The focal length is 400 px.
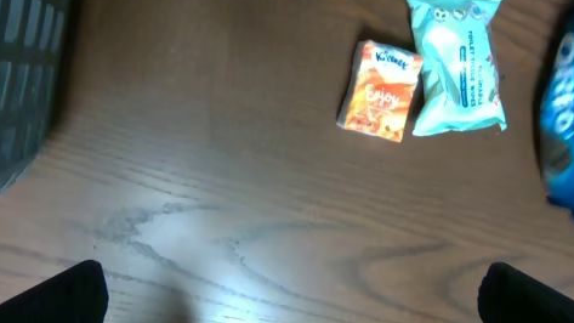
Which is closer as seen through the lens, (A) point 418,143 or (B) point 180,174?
(B) point 180,174

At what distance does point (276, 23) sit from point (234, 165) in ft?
0.40

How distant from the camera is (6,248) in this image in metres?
0.32

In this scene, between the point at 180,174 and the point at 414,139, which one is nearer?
the point at 180,174

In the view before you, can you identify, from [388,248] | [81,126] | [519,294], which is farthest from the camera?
[388,248]

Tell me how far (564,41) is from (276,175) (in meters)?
0.29

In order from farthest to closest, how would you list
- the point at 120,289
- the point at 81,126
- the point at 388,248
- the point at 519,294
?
the point at 388,248, the point at 120,289, the point at 81,126, the point at 519,294

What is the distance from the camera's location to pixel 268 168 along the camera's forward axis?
0.34 meters

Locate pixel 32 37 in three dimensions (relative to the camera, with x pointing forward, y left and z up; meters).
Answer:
(0.211, 0.139, 0.068)

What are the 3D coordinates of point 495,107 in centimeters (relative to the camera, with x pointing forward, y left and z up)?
(31.6, -17.0, 4.4)

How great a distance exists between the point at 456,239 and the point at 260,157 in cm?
20.5

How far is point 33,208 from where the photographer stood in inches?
12.41

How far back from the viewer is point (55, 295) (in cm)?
8.1

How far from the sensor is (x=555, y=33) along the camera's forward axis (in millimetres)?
358

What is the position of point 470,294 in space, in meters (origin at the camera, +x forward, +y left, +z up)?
(0.389, -0.180, -0.130)

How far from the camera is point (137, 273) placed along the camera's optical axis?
33.6 cm

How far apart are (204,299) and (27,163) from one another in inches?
7.04

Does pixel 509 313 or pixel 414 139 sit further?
pixel 414 139

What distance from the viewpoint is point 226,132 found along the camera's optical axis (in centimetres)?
32.8

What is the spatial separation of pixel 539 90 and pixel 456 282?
7.85 inches

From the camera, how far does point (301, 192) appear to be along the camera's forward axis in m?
0.35

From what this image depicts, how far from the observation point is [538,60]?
1.180ft

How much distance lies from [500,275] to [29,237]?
0.34 metres
